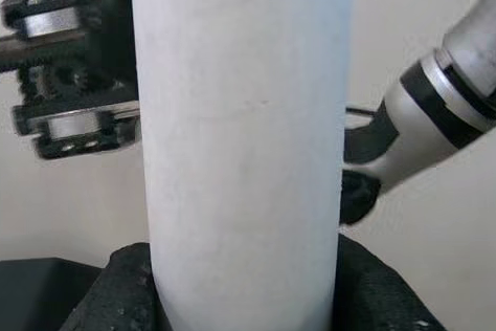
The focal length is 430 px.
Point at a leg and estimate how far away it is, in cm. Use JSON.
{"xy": [239, 198], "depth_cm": 6.3}
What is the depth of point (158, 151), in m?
0.067
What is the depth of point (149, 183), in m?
0.071
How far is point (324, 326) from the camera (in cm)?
7.4
